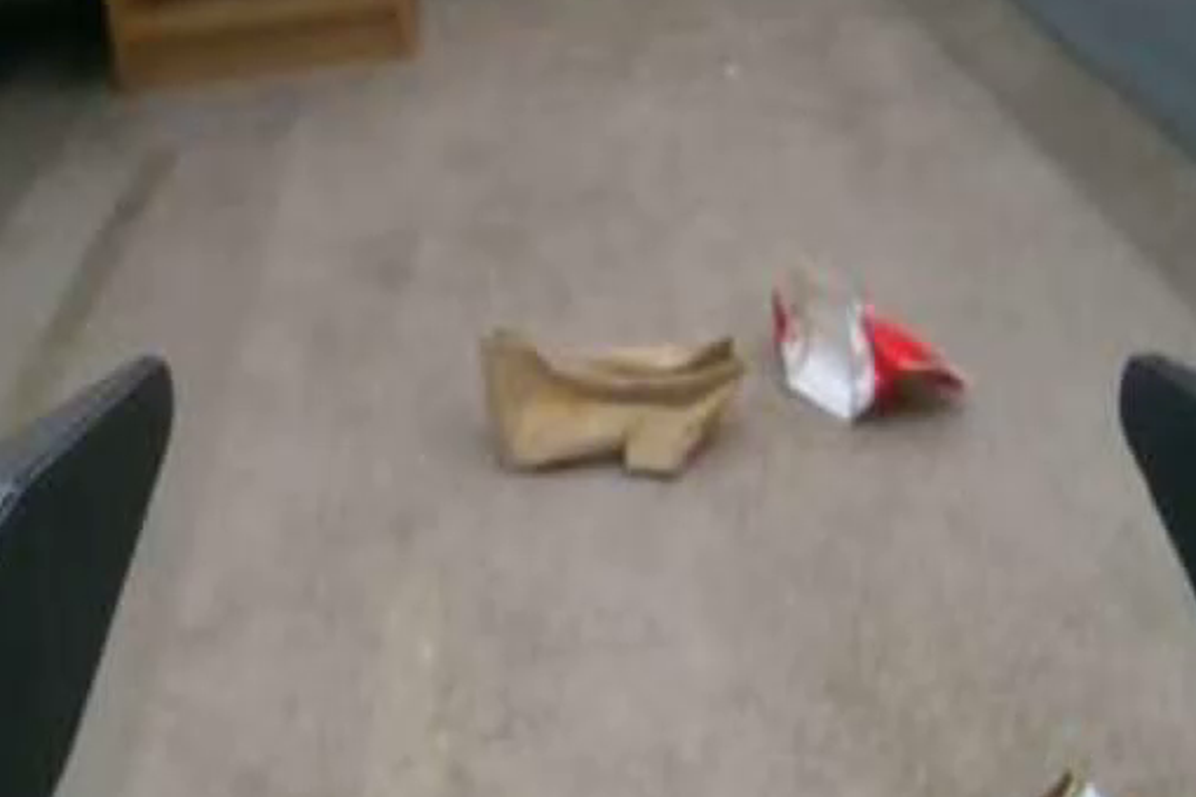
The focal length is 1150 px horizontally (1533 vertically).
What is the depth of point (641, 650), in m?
0.674
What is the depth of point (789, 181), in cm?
114.8
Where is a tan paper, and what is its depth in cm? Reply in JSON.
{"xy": [606, 397], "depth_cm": 82.0}
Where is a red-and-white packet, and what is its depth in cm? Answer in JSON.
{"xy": [859, 362], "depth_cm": 81.6}
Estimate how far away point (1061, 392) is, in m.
0.832
